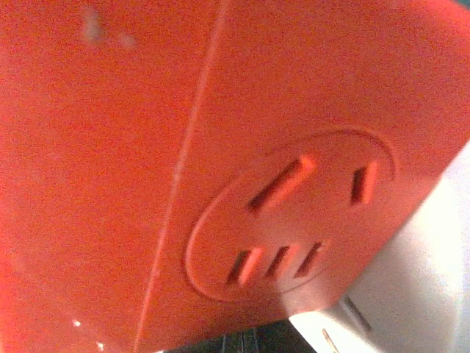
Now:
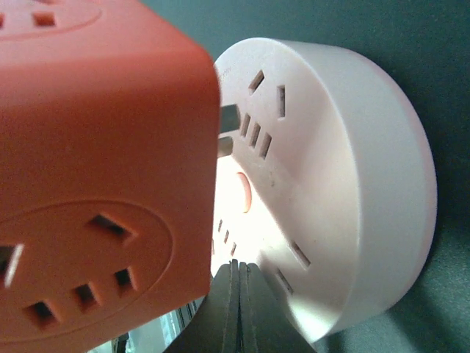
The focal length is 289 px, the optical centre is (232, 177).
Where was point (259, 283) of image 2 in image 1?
on the gripper
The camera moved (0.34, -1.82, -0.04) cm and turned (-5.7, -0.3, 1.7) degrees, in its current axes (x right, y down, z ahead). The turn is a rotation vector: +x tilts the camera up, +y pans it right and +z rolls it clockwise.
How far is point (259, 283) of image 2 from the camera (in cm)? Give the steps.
Same point in image 1: it moves with the camera, so can't triangulate
Estimated depth ≈ 7.5 cm
